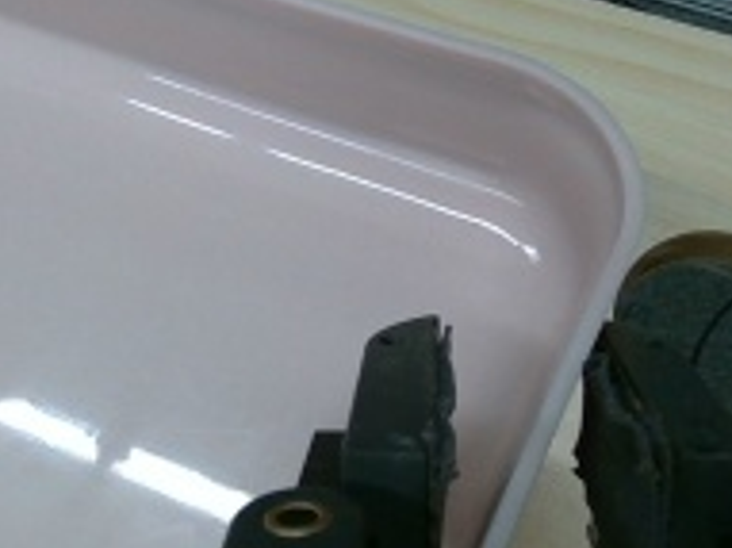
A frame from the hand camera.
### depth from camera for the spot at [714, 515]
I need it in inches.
2.8 inches

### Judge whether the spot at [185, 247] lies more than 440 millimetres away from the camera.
No

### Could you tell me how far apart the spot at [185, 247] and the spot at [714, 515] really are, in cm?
12.9 centimetres

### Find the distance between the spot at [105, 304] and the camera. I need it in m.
0.174 metres

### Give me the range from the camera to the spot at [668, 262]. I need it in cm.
21.2 centimetres

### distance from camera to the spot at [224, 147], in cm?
18.4 centimetres

